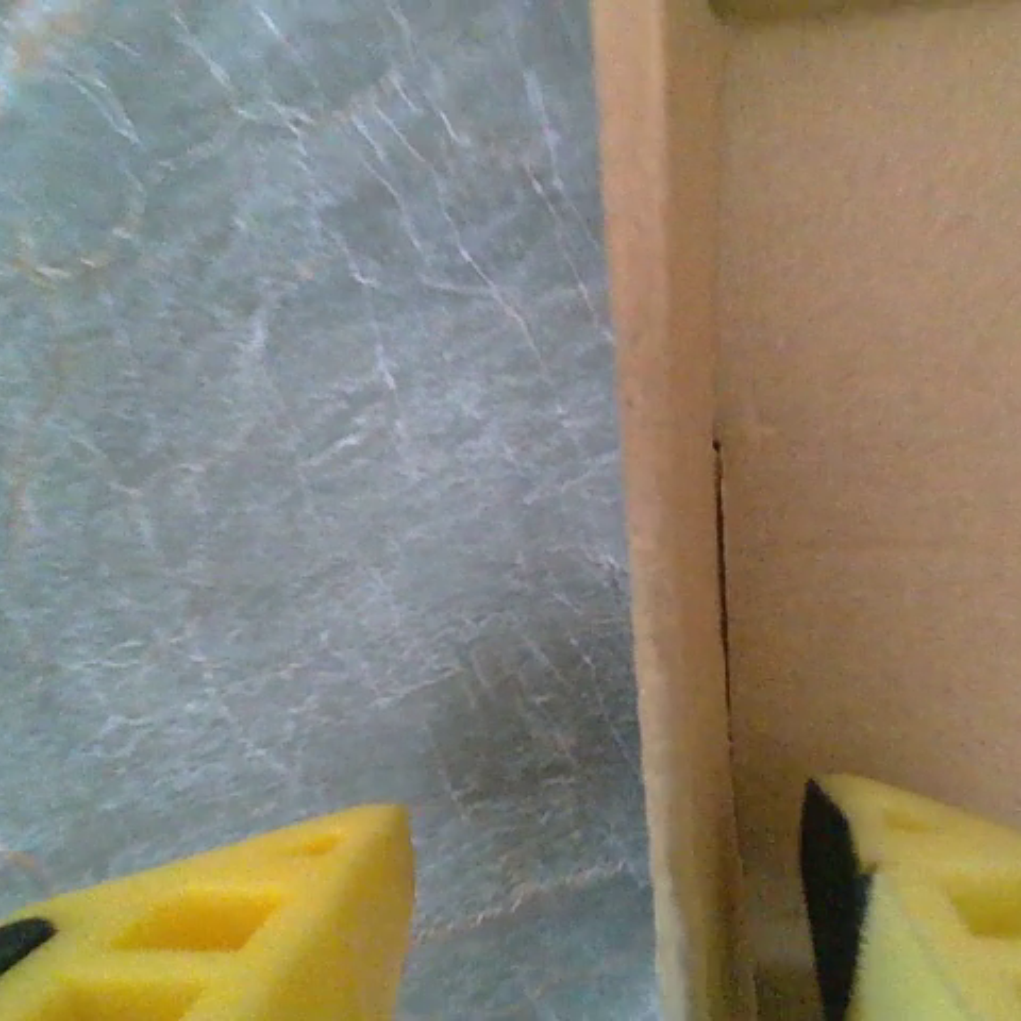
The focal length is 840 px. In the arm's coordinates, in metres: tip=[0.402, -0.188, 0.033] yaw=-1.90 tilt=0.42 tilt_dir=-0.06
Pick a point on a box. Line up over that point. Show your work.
Box: pixel (947, 256)
Going straight down, the gripper lands at: (621, 767)
Offset right in the image ≈ 0.041 m
Offset up in the image ≈ 0.064 m
Image right, in the arm's axes = (cos(yaw), sin(yaw)) = (cos(-1.90), sin(-1.90)) = (-0.323, -0.946)
Image up, in the arm's axes = (-sin(yaw), cos(yaw)) = (0.946, -0.323)
Move = offset right × image right + offset up × image up = 0.041 × (-0.323, -0.946) + 0.064 × (0.946, -0.323) = (0.047, -0.059) m
New position = tip + move = (0.402, -0.188) + (0.047, -0.059) = (0.449, -0.247) m
Length of the move = √(0.047² + (-0.059)²) = 0.075 m
Lined up to begin with (within 0.02 m)? 0.075 ≥ 0.02, so no
